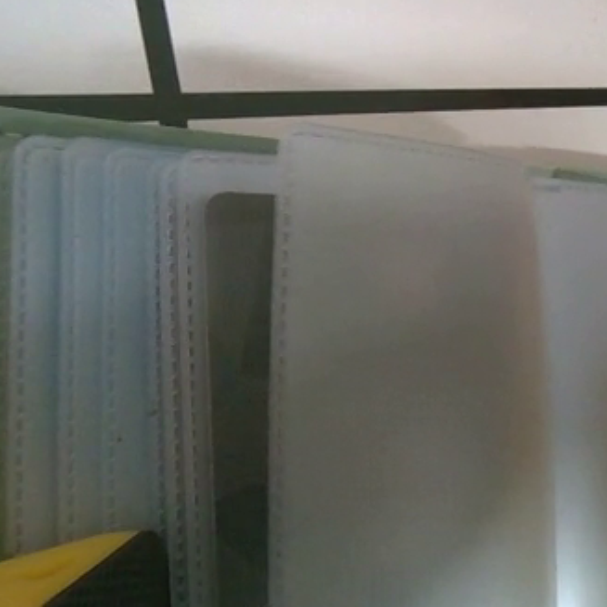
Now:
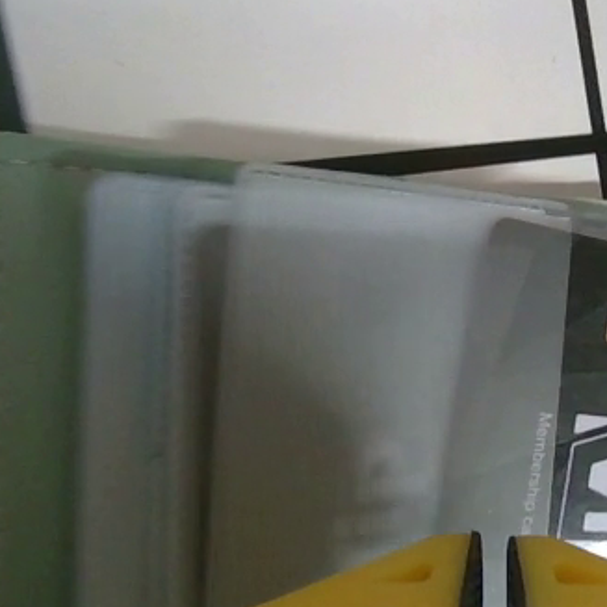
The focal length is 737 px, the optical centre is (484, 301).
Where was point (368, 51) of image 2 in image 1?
out of view
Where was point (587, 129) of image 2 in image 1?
out of view
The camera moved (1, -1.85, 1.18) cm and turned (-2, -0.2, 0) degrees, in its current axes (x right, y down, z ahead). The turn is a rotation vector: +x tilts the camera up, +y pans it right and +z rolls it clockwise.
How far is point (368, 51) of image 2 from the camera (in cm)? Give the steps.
In image 1: out of view, so can't triangulate
Depth by eye ≈ 11.6 cm
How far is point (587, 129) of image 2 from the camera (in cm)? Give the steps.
In image 1: out of view, so can't triangulate
Depth by eye ≈ 14.4 cm
